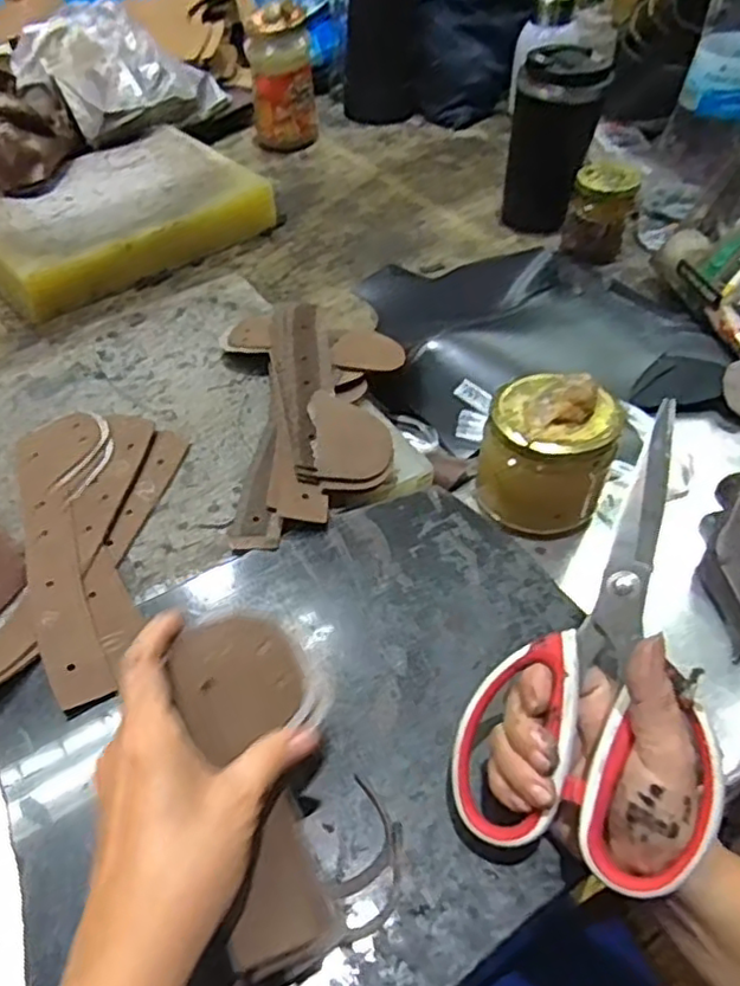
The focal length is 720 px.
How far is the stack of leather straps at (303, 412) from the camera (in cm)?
52.3
